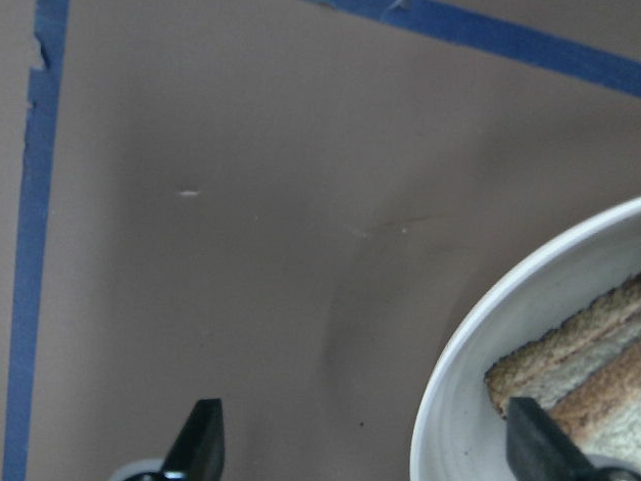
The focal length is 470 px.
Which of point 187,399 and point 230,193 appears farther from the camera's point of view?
point 187,399

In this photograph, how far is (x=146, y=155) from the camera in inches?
6.18

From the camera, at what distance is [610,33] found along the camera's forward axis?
144 mm

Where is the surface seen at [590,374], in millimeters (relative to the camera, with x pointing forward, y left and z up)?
(158, -91, -45)

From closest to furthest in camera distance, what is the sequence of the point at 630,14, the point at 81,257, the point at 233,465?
1. the point at 630,14
2. the point at 81,257
3. the point at 233,465

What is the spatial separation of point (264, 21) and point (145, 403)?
149 millimetres

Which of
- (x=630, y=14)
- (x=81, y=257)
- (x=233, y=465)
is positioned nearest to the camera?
(x=630, y=14)

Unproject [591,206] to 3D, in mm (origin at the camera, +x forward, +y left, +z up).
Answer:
(161, -93, 12)

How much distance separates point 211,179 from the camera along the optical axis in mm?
159

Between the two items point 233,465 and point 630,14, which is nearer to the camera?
point 630,14

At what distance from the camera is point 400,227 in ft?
0.539

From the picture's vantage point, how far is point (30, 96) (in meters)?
0.151

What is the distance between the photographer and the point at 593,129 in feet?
0.501

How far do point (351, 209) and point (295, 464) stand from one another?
0.371 ft

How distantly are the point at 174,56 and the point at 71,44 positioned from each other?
0.103 feet

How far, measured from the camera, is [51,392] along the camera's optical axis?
18.9 centimetres

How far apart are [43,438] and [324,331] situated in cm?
12.7

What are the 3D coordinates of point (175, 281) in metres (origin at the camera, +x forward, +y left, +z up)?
(0.172, 0.053, -0.015)

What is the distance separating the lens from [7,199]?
16.2cm

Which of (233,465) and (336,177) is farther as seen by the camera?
(233,465)

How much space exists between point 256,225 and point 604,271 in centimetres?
12.3

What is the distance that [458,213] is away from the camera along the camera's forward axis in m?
0.162

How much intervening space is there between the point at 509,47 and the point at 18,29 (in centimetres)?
15.1
